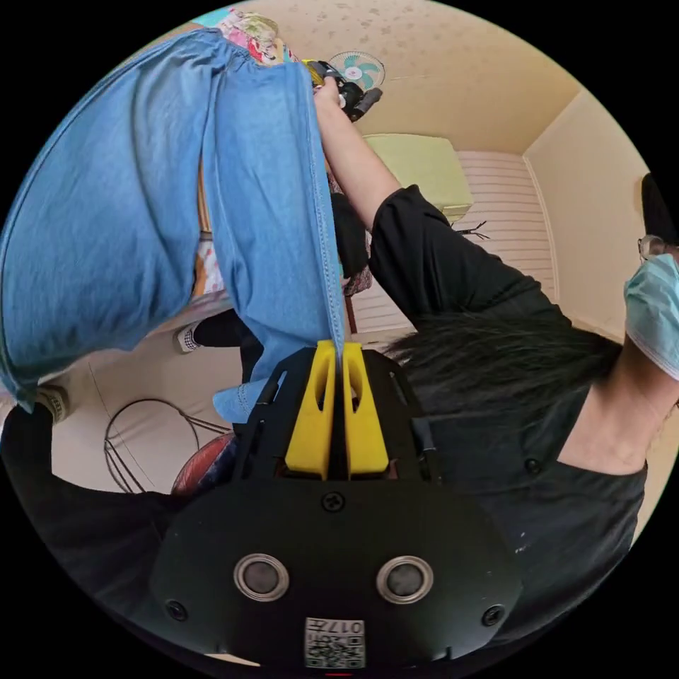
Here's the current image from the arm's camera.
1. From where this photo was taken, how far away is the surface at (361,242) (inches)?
32.9
